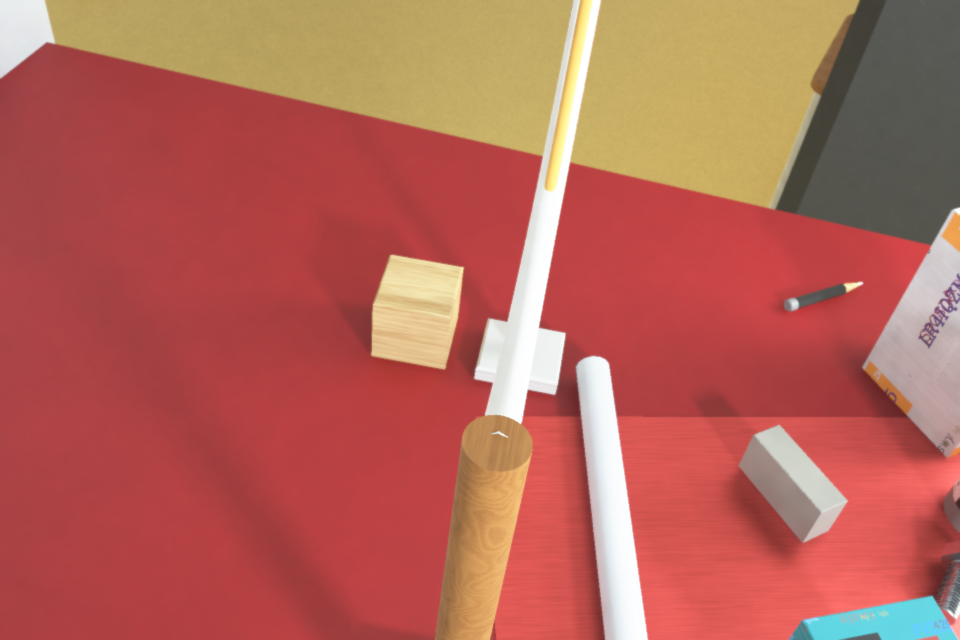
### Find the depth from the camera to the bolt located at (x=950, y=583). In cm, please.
59.8 cm.

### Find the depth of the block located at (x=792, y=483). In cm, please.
62.2 cm.

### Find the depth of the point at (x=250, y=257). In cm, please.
77.9 cm.

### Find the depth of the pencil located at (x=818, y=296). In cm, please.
80.0 cm.

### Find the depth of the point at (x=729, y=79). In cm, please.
291.4 cm.

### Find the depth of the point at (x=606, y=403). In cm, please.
66.8 cm.

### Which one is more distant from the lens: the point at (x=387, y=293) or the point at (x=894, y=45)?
The point at (x=894, y=45).

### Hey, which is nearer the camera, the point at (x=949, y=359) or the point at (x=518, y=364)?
The point at (x=518, y=364).

